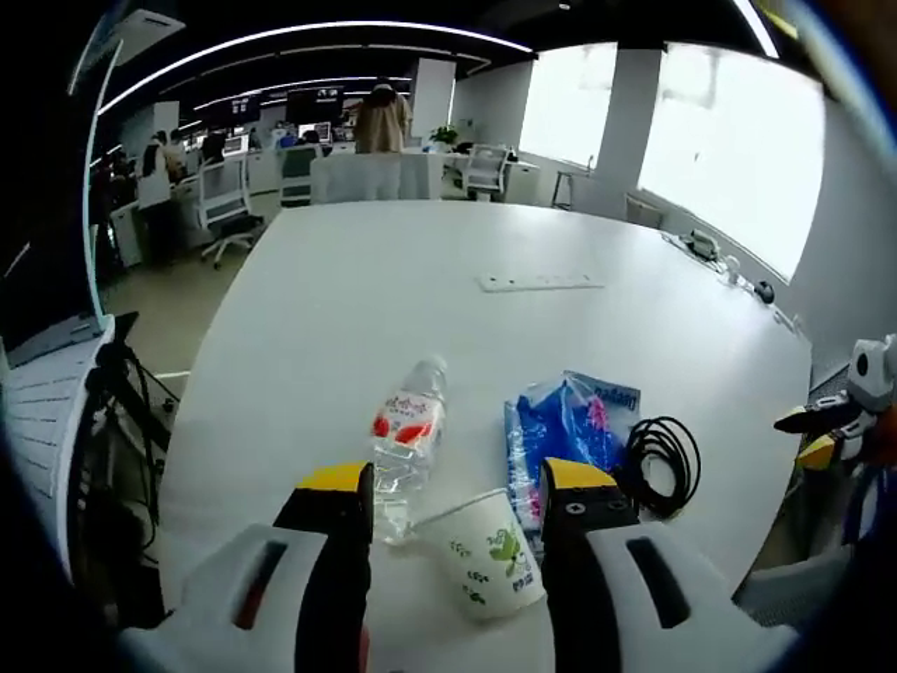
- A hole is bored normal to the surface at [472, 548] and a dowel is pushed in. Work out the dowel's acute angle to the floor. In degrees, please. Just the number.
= 69
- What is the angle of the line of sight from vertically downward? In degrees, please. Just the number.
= 51
